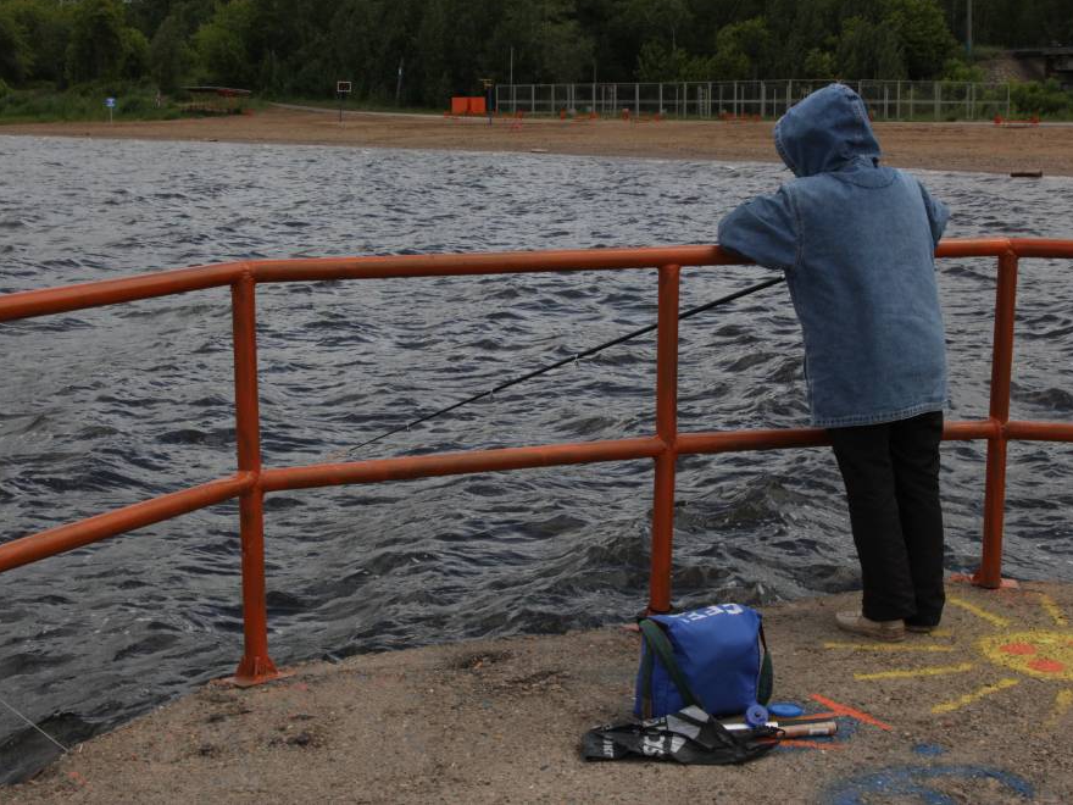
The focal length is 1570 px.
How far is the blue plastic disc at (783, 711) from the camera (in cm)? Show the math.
Endpoints: (768, 710), (804, 710)
True size ~ 10.0 cm
Apparent size = 804 - 768 = 36 px
Depth = focal length * true size / apparent size = 1570 * 10.0 / 36 = 436.1 cm
